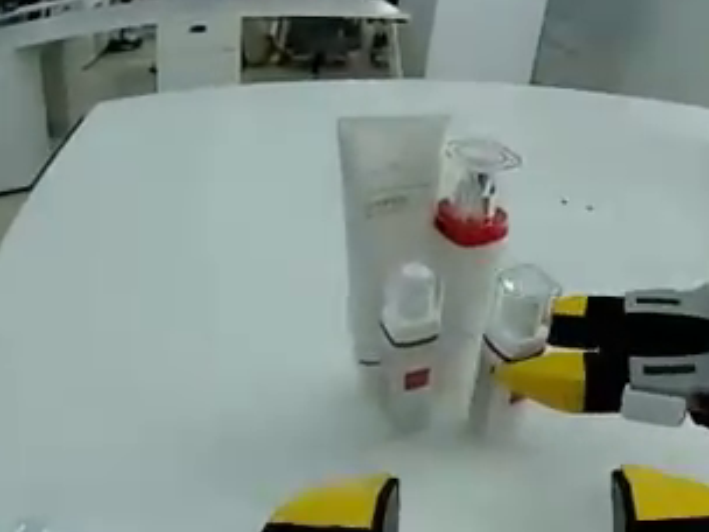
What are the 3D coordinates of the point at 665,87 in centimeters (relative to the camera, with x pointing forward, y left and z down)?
(231.2, -175.6, -106.6)

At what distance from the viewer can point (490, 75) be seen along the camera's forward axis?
2.613 m

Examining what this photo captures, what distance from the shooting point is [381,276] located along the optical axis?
0.877 ft

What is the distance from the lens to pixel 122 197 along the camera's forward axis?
54.3 cm

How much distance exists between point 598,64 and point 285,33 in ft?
6.898

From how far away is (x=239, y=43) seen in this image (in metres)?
2.031

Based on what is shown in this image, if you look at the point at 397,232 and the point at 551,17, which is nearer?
the point at 397,232

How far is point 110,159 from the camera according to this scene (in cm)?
63.2

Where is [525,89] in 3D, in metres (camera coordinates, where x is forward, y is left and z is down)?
(1.029, -0.377, -0.408)

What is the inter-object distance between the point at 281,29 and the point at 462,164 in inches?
124.25

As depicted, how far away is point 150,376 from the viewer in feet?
1.089

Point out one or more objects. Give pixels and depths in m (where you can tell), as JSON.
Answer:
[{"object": "red label", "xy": [416, 381], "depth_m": 0.272}, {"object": "red collar", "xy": [474, 227], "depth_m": 0.261}, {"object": "small clear-capped bottle", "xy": [514, 339]}, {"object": "white desk", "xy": [150, 362], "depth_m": 0.343}, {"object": "tall white tube", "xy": [388, 204], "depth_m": 0.249}]

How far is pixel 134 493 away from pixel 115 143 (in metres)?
0.575

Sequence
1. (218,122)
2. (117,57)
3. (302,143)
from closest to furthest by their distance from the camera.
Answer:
(302,143) → (218,122) → (117,57)

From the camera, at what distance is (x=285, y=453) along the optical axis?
28.7cm

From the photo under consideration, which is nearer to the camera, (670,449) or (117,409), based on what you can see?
(670,449)

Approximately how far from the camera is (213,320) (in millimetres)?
382

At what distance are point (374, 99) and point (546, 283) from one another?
0.714 meters
